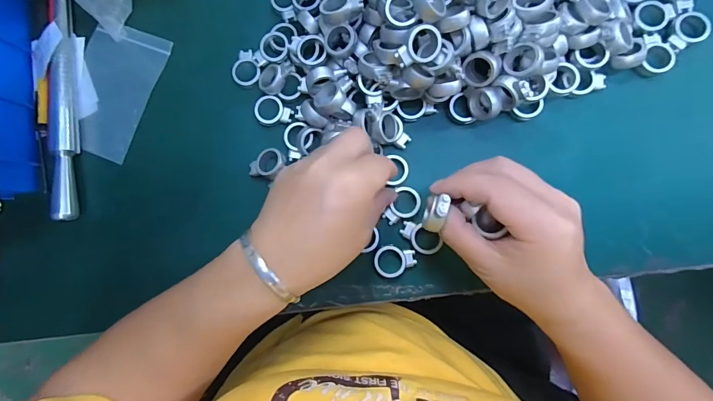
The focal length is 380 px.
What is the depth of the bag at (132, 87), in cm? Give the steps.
Endpoints: (136, 29), (86, 151)
Real size ≈ 12.4 cm
Apparent size = sqrt((136 - 86)^2 + (151 - 29)^2) = 132 px
Distance from the camera = focal length * real size / apparent size = 380 * 12.4 / 132 = 35.7 cm
